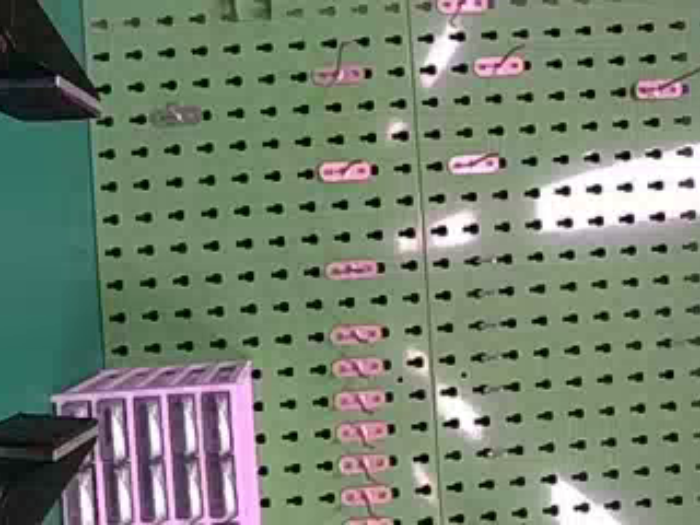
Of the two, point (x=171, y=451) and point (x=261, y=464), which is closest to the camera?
Point (x=171, y=451).

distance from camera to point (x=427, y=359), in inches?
28.8 inches.

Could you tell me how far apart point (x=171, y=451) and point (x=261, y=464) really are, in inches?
7.8 inches.

